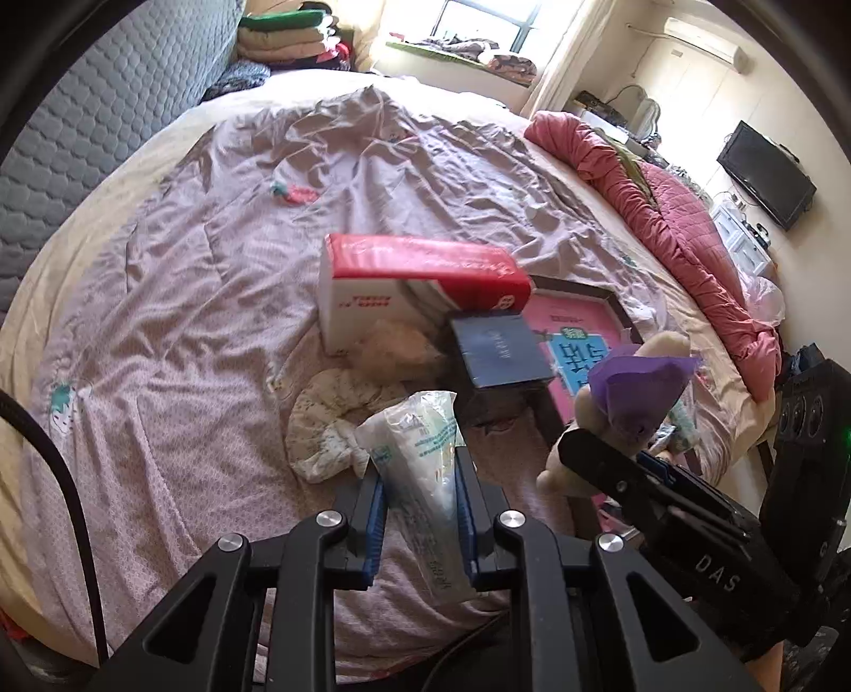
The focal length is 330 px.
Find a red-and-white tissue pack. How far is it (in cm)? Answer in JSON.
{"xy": [420, 282], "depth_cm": 23.9}
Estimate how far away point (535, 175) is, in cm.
61.8
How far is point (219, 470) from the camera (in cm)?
18.7
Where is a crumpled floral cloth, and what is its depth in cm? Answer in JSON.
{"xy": [329, 415], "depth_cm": 22.7}
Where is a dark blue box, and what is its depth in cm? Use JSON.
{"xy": [500, 351], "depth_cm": 25.1}
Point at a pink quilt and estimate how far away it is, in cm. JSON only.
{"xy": [664, 213], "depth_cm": 77.2}
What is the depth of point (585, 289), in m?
0.41
